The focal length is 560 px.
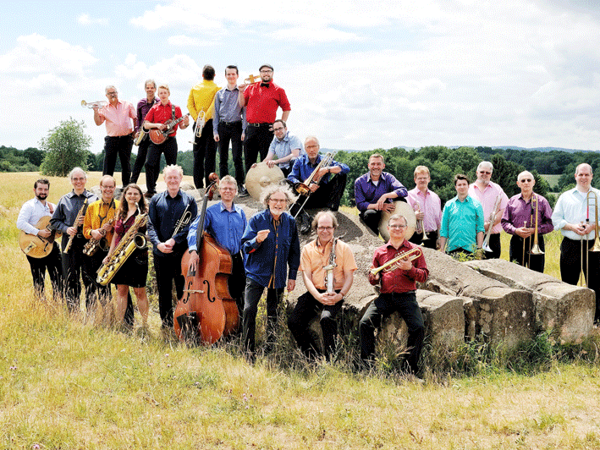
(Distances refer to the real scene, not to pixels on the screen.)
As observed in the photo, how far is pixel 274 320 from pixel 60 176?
62.9 metres

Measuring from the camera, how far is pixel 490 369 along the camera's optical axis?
594 centimetres

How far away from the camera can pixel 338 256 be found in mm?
5948

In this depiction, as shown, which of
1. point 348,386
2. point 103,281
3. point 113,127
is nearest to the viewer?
point 348,386

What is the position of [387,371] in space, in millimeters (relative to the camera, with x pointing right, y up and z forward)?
(882, -1485, 5704)

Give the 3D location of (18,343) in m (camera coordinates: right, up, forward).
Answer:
(-3.11, -1.31, 6.27)

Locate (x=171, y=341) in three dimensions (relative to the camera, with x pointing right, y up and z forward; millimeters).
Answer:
(-1452, -1314, 6398)

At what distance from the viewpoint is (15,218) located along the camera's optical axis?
696 inches

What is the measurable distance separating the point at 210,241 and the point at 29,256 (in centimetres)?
311

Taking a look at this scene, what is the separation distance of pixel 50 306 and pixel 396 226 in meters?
4.49

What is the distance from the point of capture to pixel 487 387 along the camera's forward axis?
218 inches

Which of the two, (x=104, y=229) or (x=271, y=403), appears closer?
(x=271, y=403)

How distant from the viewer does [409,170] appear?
5565cm

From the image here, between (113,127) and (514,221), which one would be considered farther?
(113,127)

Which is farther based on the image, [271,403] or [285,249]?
[285,249]

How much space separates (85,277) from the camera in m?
7.31

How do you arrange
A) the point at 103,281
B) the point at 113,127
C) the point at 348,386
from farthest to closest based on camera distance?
the point at 113,127, the point at 103,281, the point at 348,386

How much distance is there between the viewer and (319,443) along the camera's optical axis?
439 centimetres

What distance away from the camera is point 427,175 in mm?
7911

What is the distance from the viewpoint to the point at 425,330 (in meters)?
5.77

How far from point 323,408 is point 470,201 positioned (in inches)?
149

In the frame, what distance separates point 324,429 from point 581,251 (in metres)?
4.65

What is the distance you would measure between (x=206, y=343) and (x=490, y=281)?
3.42 m
